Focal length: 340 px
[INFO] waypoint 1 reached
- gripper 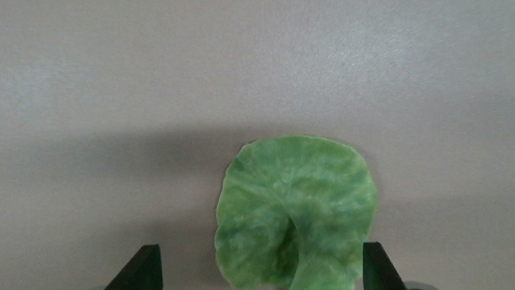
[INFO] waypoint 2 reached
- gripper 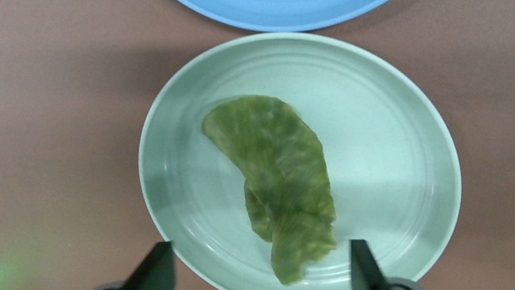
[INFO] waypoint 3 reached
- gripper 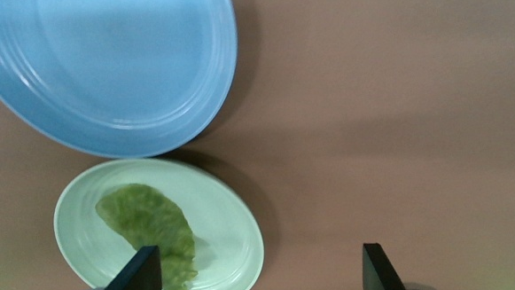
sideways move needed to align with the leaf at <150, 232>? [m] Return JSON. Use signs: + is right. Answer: {"right_m": -0.12}
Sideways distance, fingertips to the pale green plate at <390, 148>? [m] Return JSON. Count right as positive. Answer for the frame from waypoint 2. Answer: {"right_m": 0.07}
